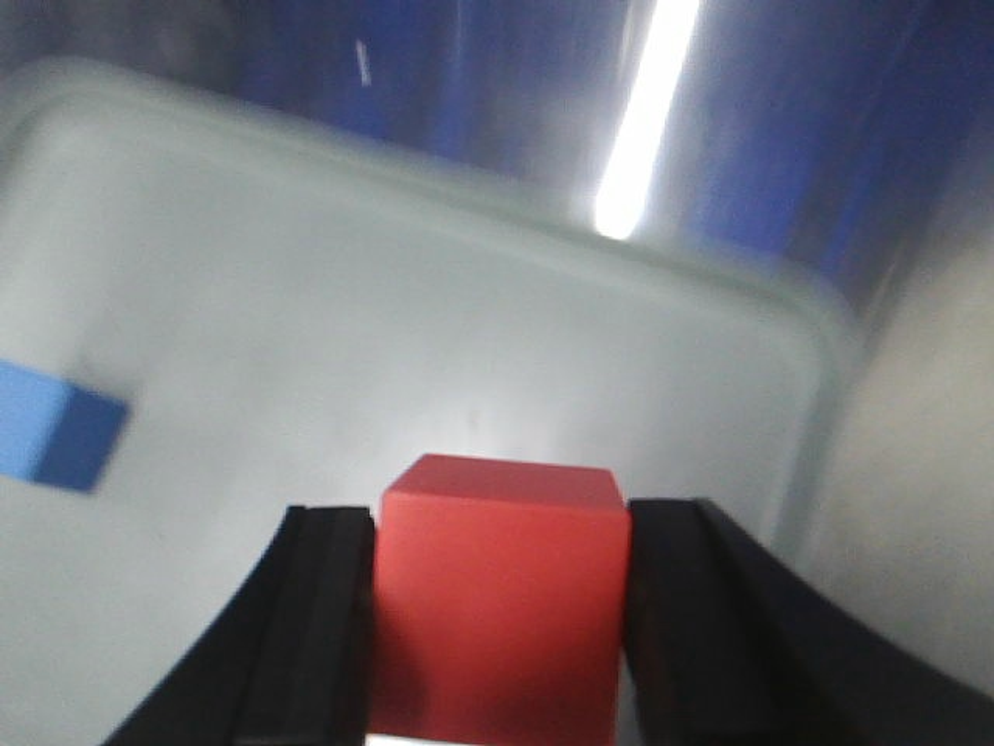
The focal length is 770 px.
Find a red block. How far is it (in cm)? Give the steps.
Position in the image: (502, 555)
Edge pixels: (374, 593), (622, 613)
Apparent span = sqrt((622 - 374)^2 + (613 - 593)^2) = 249 px
True span ≈ 3.2 cm
Depth = focal length * true span / apparent span = 770 * 3.2 / 249 = 9.9 cm
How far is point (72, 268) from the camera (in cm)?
31.2
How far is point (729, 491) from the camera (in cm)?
26.1
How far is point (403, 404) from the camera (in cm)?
27.7
